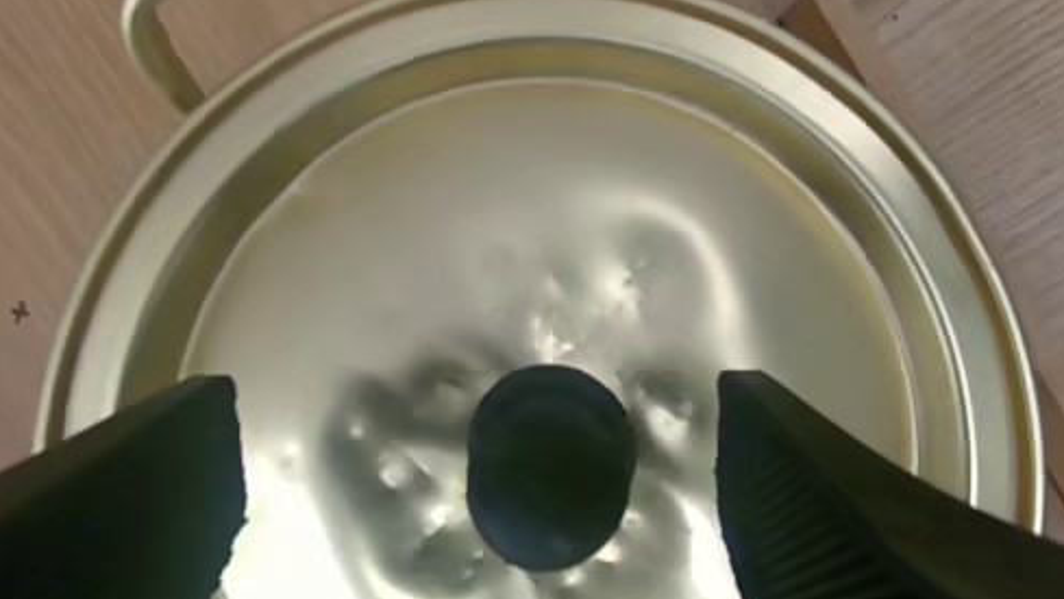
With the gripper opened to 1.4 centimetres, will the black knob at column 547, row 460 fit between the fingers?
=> No
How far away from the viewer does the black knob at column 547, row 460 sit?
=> Around 12.3 centimetres
